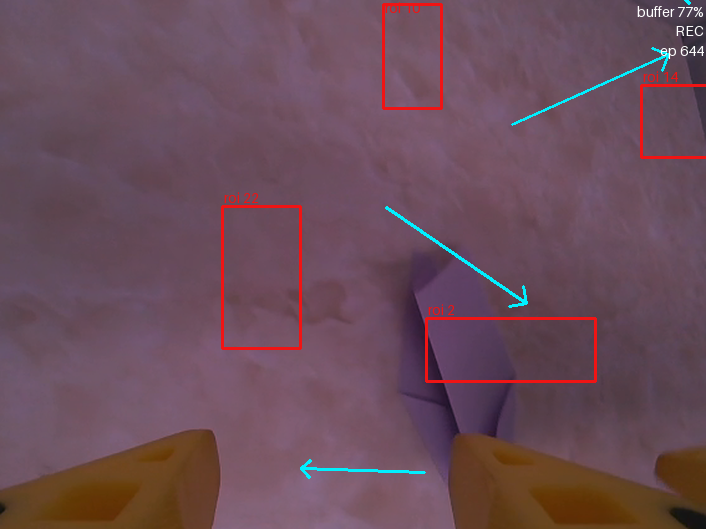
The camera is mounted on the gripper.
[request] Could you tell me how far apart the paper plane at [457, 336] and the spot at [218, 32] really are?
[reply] approx. 245 mm
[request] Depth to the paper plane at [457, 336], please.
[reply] approx. 335 mm
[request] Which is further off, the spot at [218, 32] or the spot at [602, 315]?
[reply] the spot at [602, 315]
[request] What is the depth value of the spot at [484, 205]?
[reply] approx. 385 mm
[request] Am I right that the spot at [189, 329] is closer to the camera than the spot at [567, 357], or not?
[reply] yes
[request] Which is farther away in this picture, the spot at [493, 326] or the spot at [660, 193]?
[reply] the spot at [660, 193]
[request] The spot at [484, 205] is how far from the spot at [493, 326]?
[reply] approx. 94 mm
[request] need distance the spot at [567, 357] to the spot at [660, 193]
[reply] approx. 280 mm
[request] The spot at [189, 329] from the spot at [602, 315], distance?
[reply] approx. 358 mm
